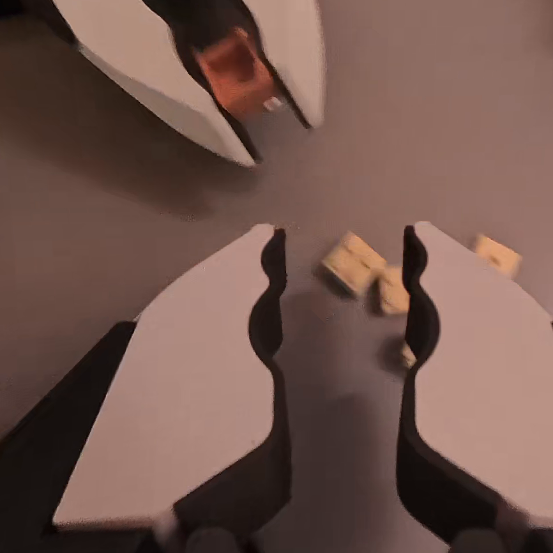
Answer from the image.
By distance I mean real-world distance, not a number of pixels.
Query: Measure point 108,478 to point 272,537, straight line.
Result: Best guess: 12.0cm.
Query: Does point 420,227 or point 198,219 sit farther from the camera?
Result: Point 198,219.
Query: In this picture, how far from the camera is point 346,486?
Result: Approximately 17.4cm.
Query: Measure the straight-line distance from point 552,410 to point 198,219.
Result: Just about 15.4cm.
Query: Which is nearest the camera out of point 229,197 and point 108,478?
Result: Point 108,478 sits closer.
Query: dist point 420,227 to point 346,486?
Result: It's about 10.0cm.
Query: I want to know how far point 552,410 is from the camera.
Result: Roughly 7.2cm from the viewpoint.
